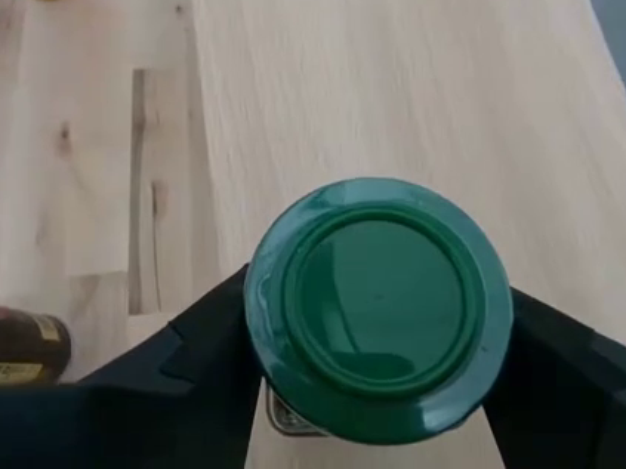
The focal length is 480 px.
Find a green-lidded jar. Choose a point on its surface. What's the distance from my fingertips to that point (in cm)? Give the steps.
Where the fingertips would meet: at (368, 288), depth: about 10.9 cm
Green-lidded jar: at (381, 308), depth: about 7.7 cm
Ahead = object depth - fingertip depth = 7.7 - 10.9 = -3.2 cm
Right of the fingertips: about -0.1 cm
Down from the fingertips: about -0.2 cm
Distance = sqrt(ahead^2 + right^2 + down^2) = sqrt((-3.2)^2 + (-0.1)^2 + (-0.2)^2) = 3.2 cm
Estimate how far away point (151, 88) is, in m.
0.382
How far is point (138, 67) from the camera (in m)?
0.388
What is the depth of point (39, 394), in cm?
3.5
